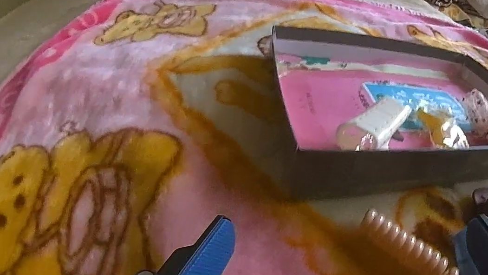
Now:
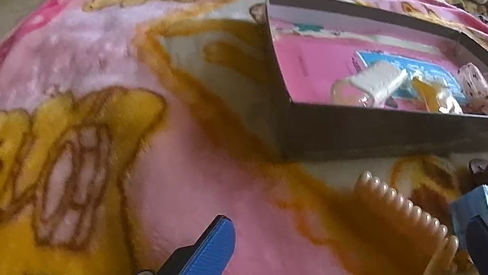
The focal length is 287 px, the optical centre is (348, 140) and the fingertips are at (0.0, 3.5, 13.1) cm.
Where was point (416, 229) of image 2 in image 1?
[419, 262]
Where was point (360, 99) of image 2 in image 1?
[364, 140]
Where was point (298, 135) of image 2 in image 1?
[305, 178]
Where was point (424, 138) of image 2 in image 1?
[428, 172]
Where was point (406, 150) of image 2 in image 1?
[410, 184]
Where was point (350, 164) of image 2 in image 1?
[356, 201]
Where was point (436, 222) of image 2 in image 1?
[437, 255]
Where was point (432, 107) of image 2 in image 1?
[436, 139]
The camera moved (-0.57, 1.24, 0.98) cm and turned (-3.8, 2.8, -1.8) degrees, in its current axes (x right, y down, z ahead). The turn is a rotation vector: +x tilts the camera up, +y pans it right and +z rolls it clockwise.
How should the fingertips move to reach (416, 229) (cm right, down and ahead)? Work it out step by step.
Same point in image 1: (419, 262)
Lens distortion: too large to triangulate
Depth ≈ 13.6 cm
Right of the camera ≈ 3.4 cm
Down from the camera ≈ 4.4 cm
From the fingertips = (right, down, depth) - fingertips = (3.4, 4.4, 13.6) - (0.0, 3.5, 13.1) = (3.4, 0.9, 0.5) cm
Between the fingers? maybe
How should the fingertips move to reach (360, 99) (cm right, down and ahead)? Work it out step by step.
Same point in image 1: (364, 140)
Lens distortion: small
Corrected for the turn = (364, 140) rotated by (3.8, -2.8, 1.8) degrees = (350, 121)
Disparity in y = 121 - 99 = 22 px
Pixels from centre = 121 - 140 = -19 px
Depth = (focal length × move down - pixels from centre × move ahead) / disparity = (287 × 1.24 - (-19) × 0.98) / 22 = (355.88 - (-18.62)) / 22 = 374.5 / 22 = 17.0 cm
Right of the camera = (x - centre x) × depth / focal length = (360 - 348) × 17.0 / 287 = 0.7 cm
Down from the camera = (y - centre y) × depth / focal length = (99 - 140) × 17.0 / 287 = -2.4 cm
From the fingertips = (right, down, depth) - fingertips = (0.7, -2.4, 17.0) - (0.0, 3.5, 13.1) = (0.7, -5.9, 3.9) cm
Between the fingers? no
